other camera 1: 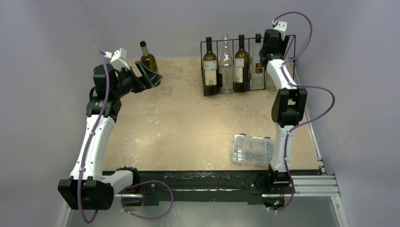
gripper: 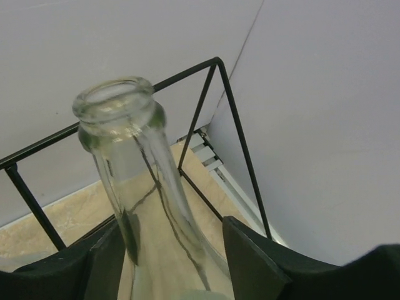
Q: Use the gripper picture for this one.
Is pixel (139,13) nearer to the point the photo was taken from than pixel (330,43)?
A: Yep
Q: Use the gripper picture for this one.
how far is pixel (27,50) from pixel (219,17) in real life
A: About 0.183 m
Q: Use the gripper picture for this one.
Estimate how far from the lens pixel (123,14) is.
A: About 0.208 m
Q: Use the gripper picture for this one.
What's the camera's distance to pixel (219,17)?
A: About 0.279 m
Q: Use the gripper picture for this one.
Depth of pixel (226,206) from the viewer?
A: About 0.384 m
